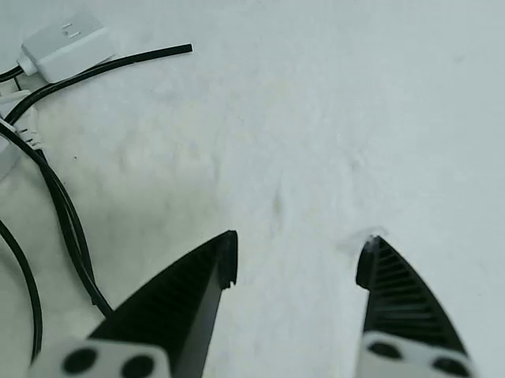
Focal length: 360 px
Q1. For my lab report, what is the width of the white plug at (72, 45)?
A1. 37 millimeters

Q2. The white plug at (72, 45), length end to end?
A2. 58 millimeters

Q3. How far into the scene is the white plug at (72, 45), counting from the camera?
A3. 219 millimeters

